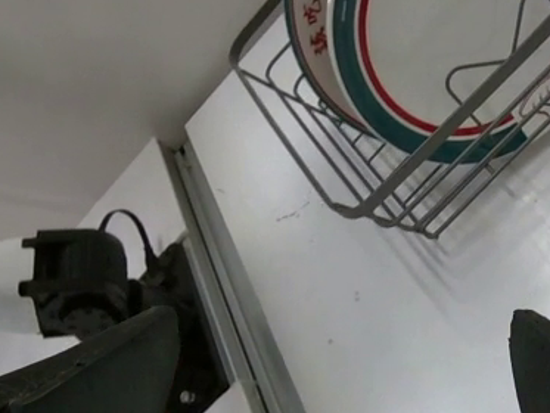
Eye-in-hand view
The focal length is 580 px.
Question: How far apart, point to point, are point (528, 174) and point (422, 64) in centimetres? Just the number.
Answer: 10.7

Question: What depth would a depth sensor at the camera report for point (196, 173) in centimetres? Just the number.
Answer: 69.7

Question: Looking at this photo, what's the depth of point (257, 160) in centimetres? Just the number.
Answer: 61.7

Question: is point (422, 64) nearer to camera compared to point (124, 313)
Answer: yep

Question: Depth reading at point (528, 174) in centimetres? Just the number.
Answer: 38.0

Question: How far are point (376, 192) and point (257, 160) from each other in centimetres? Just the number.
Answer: 31.0

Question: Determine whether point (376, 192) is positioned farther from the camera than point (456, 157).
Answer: nope

